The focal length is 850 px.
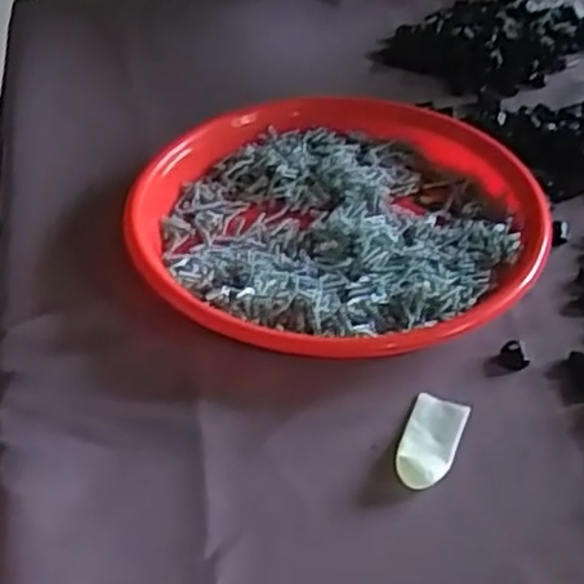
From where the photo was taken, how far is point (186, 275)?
18.70 inches

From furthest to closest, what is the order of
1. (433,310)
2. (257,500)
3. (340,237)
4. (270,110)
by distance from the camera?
(270,110) → (340,237) → (433,310) → (257,500)

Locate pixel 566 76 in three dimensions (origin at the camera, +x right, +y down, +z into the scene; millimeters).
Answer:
(208, -163, 640)

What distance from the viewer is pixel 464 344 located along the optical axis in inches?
17.34

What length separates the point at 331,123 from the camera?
0.575 meters

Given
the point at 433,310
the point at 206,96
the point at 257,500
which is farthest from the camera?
the point at 206,96

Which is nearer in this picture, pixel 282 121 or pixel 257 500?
pixel 257 500

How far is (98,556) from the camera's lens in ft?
1.174

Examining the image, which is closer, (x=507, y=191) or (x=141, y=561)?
(x=141, y=561)

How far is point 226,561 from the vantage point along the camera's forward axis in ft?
1.169

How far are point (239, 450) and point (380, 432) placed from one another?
6.8 cm

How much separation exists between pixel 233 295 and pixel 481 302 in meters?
0.129

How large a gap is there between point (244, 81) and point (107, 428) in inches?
16.14

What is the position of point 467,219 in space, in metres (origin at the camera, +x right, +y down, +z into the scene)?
(0.104, -0.043, 0.502)

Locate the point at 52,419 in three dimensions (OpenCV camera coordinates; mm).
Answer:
(-115, 61, 413)

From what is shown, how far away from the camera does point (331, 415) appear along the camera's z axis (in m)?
0.413

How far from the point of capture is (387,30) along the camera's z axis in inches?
27.75

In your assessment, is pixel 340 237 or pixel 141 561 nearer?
pixel 141 561

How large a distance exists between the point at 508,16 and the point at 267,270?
0.361m

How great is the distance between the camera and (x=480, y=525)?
14.33 inches

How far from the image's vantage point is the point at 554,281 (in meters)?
0.476

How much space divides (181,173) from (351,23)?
27.0cm

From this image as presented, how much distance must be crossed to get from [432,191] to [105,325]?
0.219 m
